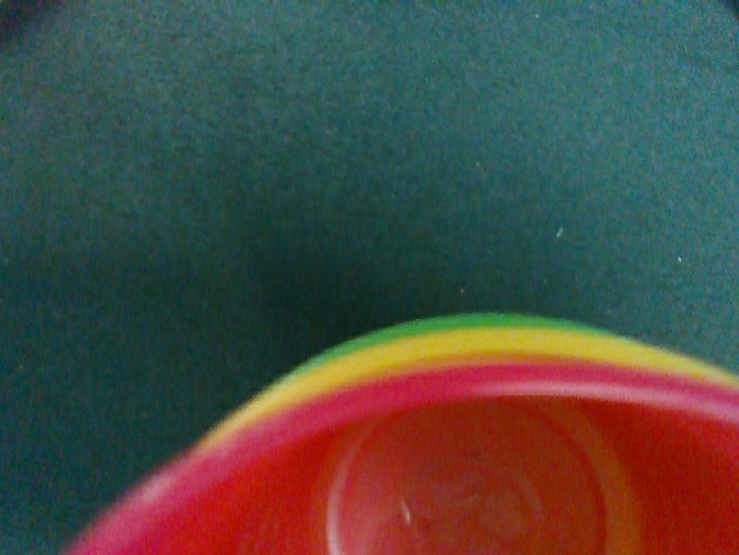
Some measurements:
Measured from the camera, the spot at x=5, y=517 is 16.1 centimetres away.
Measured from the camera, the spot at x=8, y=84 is 16.0 centimetres away.
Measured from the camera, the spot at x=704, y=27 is 15.6 centimetres away.
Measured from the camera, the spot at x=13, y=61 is 16.0 centimetres away.
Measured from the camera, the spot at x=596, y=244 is 15.7 centimetres away.
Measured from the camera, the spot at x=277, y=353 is 15.9 centimetres away.
